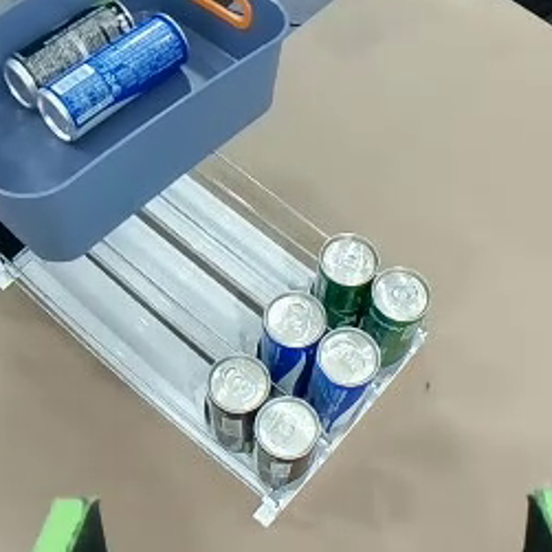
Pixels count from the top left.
teleop here, will the green can at x=399, y=289 fit between the pads at 8.1cm open?
yes
Let me know the depth of the green can at x=399, y=289. Measure in centimetres.
66.9cm
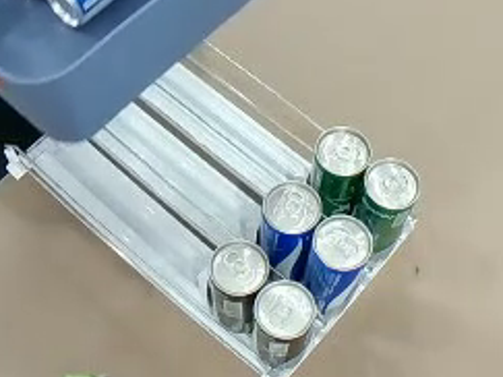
Let me know the depth of the green can at x=390, y=179. Measure in centimetres.
66.9cm
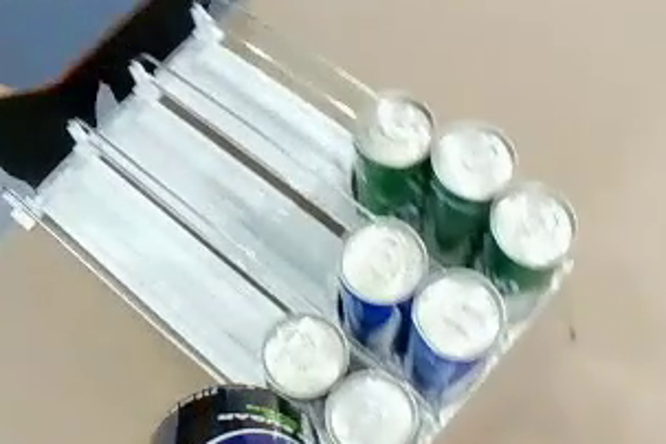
Let me know the depth of the blue-white lettered can at x=385, y=258. Measure in centimetres.
44.4cm
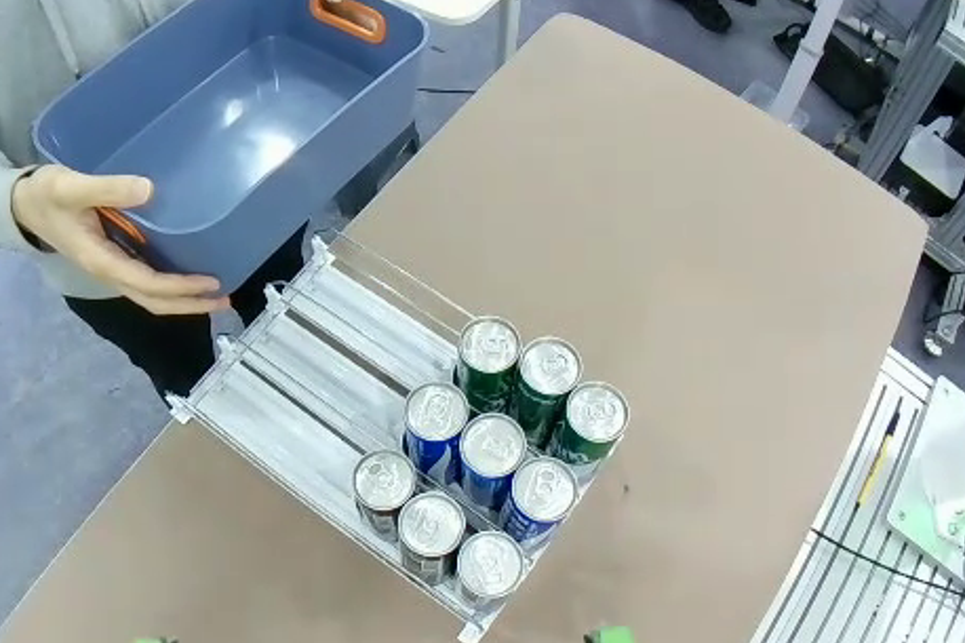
Let me know the depth of the blue-white can at x=435, y=407. Measure in centimetres.
59.8cm
